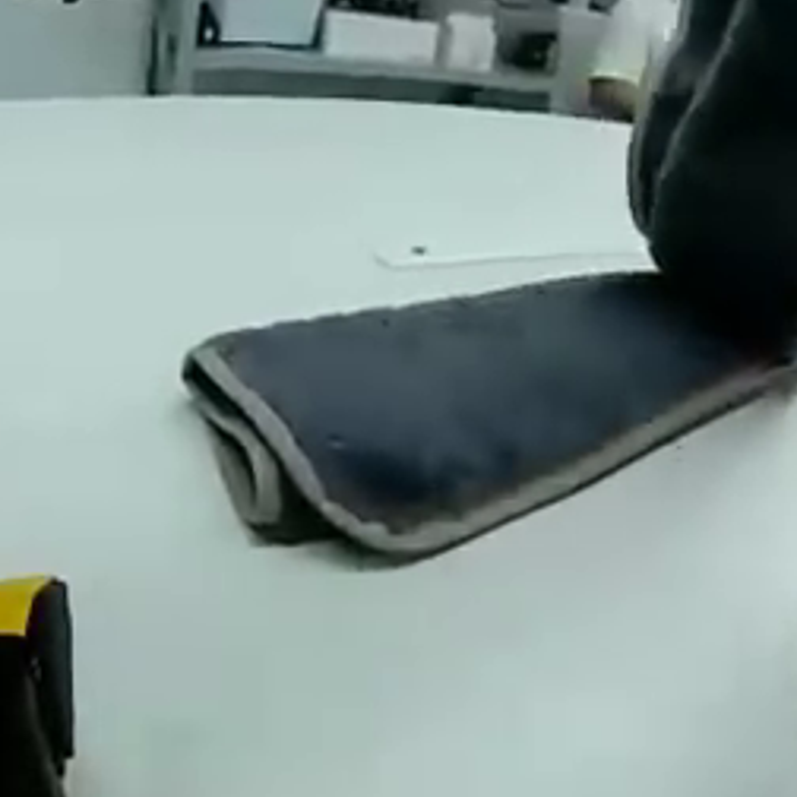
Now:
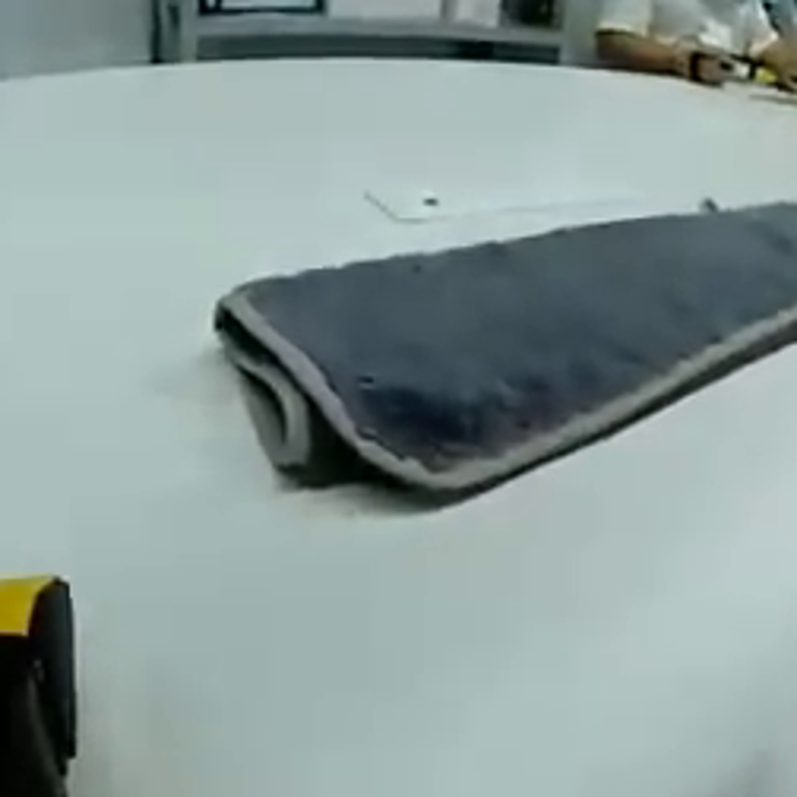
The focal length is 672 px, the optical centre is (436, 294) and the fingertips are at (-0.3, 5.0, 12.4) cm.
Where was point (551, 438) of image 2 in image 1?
[513, 499]
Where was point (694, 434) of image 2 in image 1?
[659, 493]
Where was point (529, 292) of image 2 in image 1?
[497, 350]
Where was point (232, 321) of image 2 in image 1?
[201, 373]
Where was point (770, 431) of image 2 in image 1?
[736, 489]
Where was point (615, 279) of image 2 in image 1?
[583, 338]
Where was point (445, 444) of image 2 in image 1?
[408, 507]
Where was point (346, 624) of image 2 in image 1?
[310, 675]
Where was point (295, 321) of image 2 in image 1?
[264, 375]
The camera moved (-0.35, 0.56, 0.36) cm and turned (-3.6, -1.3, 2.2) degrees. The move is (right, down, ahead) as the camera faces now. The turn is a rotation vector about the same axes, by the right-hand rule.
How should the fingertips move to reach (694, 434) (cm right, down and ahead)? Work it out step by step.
In image 1: (659, 493)
Lens distortion: too large to triangulate
Depth by eye ≈ 24.0 cm
Right of the camera ≈ 9.9 cm
Down from the camera ≈ 5.4 cm
From the fingertips = (right, down, depth) - fingertips = (9.9, 5.4, 24.0) - (-0.3, 5.0, 12.4) = (10.2, 0.4, 11.6) cm
Between the fingers? no
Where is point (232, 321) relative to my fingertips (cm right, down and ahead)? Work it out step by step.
In image 1: (201, 373)
Lens distortion: too large to triangulate
Depth by eye ≈ 22.8 cm
Right of the camera ≈ -7.2 cm
Down from the camera ≈ 0.9 cm
From the fingertips = (right, down, depth) - fingertips = (-7.2, 0.9, 22.8) - (-0.3, 5.0, 12.4) = (-6.9, -4.1, 10.4) cm
Between the fingers? no
